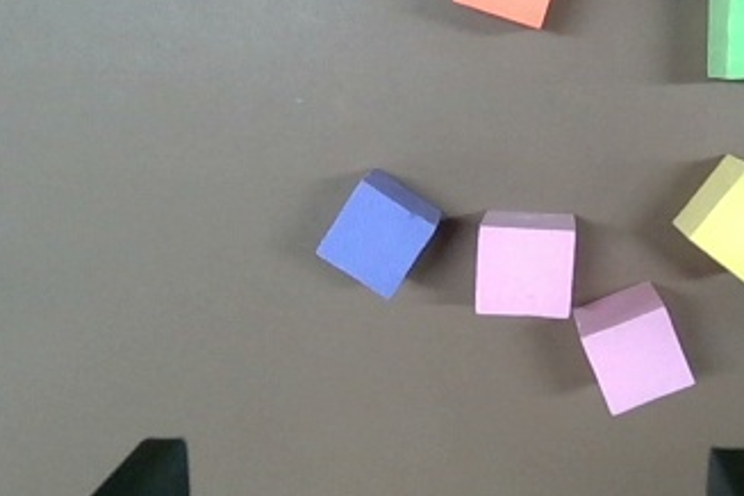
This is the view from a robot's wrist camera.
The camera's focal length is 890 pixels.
Operator: A tray lid slides in from the camera's right side. Which is hidden last: the blue block near 385,228 or the pink block near 626,333?
Robot: The blue block
Operator: Suppose a gust pushed the blue block near 385,228 leftward in the camera's view. Would that bring it nearer to the pink block near 626,333 side to side?
Robot: No
